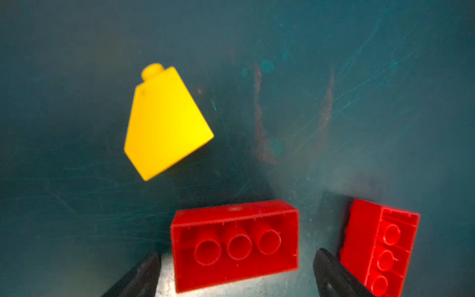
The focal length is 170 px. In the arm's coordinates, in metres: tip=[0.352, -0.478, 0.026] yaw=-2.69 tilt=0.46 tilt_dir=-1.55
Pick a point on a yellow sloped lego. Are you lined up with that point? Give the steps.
Yellow sloped lego: at (164, 123)
Spot straight below the gripper: (232, 259)
Gap right in the image: about -0.031 m
Gap up in the image: about 0.066 m
Image right, in the arm's axes = (cos(yaw), sin(yaw)) = (cos(-2.69), sin(-2.69)) = (-0.900, -0.436)
Image up, in the arm's axes = (-sin(yaw), cos(yaw)) = (0.436, -0.900)
Move = gap right * image right + gap up * image up = -0.031 * (-0.900, -0.436) + 0.066 * (0.436, -0.900) = (0.057, -0.046) m
Goal = tip + move = (0.352, -0.478) + (0.057, -0.046) = (0.409, -0.524) m
Length of the move = sqrt(0.057^2 + (-0.046)^2) = 0.073 m
Lined up (within 0.02 m)? 0.073 >= 0.02, so no
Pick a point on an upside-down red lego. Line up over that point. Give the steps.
Upside-down red lego: at (235, 244)
Spot straight below the gripper: (232, 259)
Gap right in the image: about 0.000 m
Gap up in the image: about 0.011 m
Image right, in the arm's axes = (cos(yaw), sin(yaw)) = (cos(-2.69), sin(-2.69)) = (-0.900, -0.436)
Image up, in the arm's axes = (-sin(yaw), cos(yaw)) = (0.436, -0.900)
Move = gap right * image right + gap up * image up = 0.000 * (-0.900, -0.436) + 0.011 * (0.436, -0.900) = (0.005, -0.010) m
Goal = tip + move = (0.352, -0.478) + (0.005, -0.010) = (0.357, -0.488) m
Length of the move = sqrt(0.005^2 + (-0.010)^2) = 0.011 m
Already lined up (within 0.02 m)? 0.011 < 0.02, so yes
